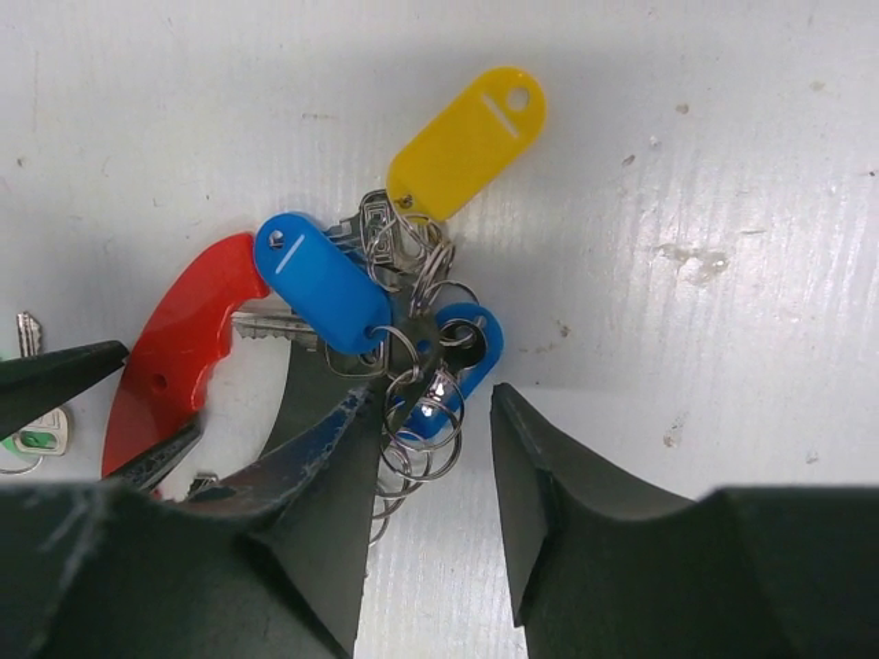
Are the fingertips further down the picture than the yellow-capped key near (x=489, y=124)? Yes.
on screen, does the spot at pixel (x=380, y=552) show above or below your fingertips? Below.
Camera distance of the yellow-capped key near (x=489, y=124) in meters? ~0.138 m.
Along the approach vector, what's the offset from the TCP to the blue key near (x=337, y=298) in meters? ~0.021 m.
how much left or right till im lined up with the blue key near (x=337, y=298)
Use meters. Left 0.028 m.
